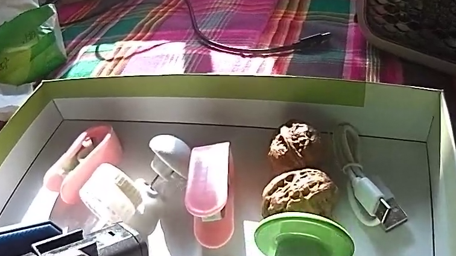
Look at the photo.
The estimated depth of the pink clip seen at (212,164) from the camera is 6.2 inches.
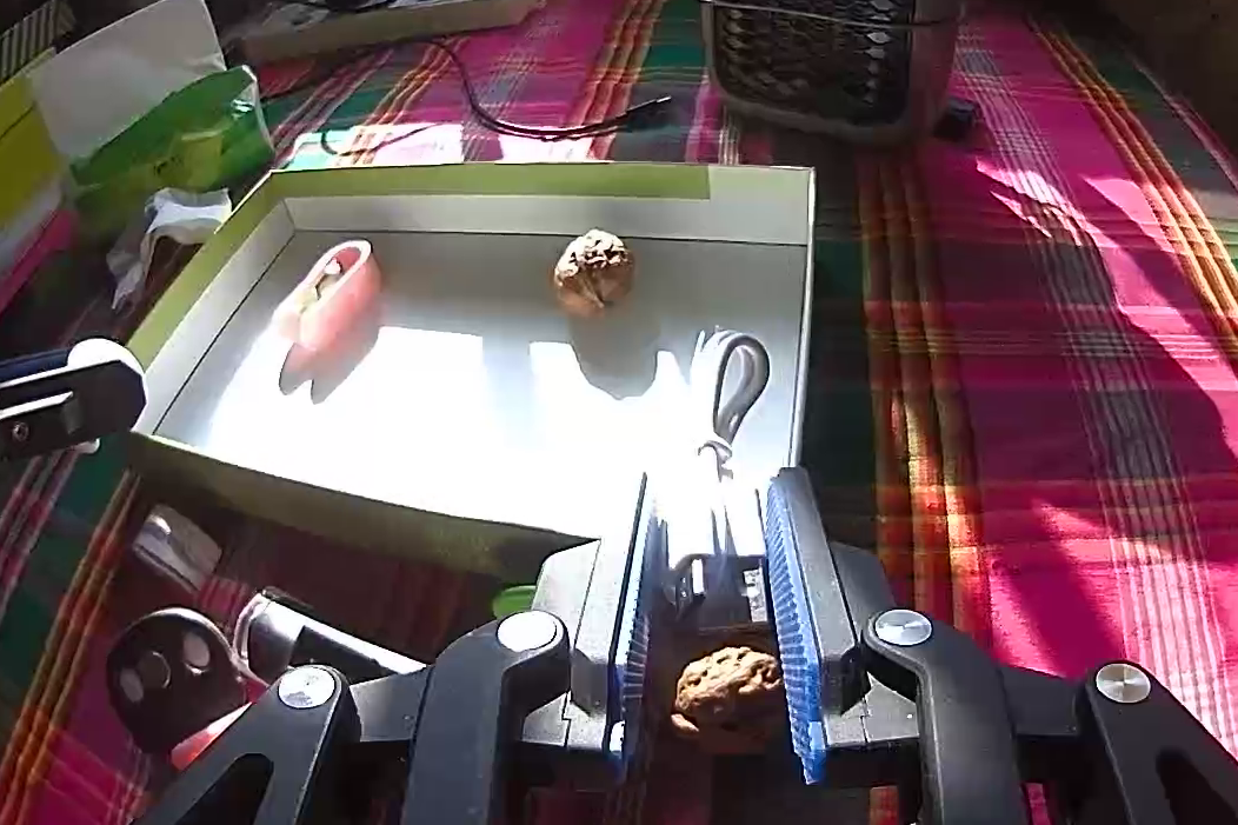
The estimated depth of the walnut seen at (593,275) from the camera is 9.3 inches.
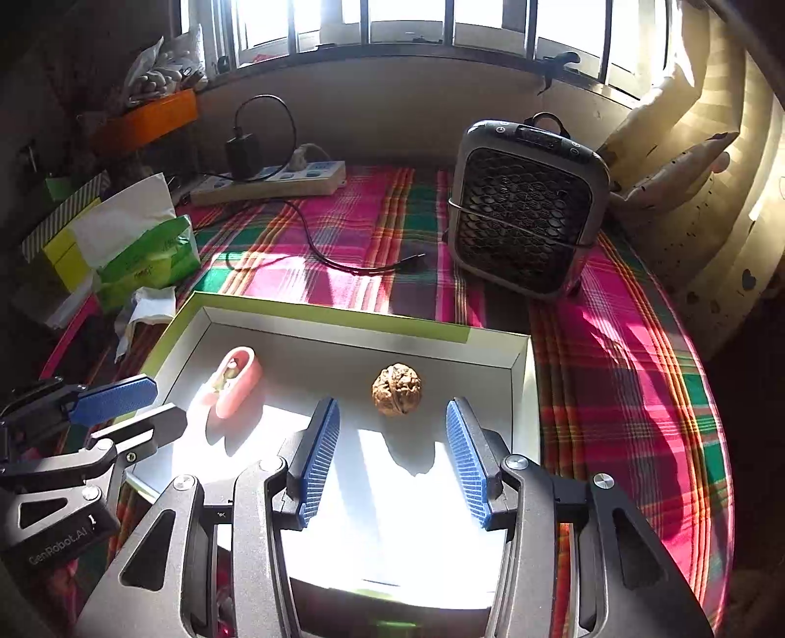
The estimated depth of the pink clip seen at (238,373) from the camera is 6.9 inches.
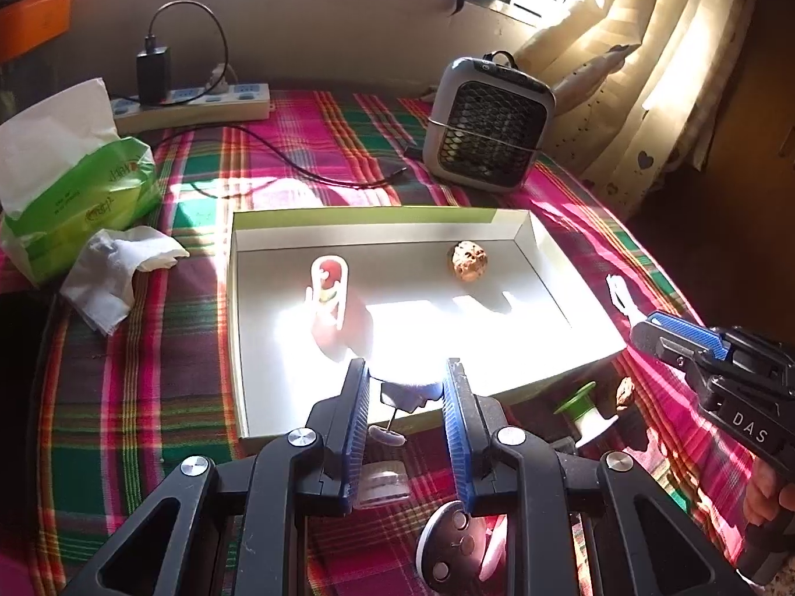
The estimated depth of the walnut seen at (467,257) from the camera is 10.0 inches.
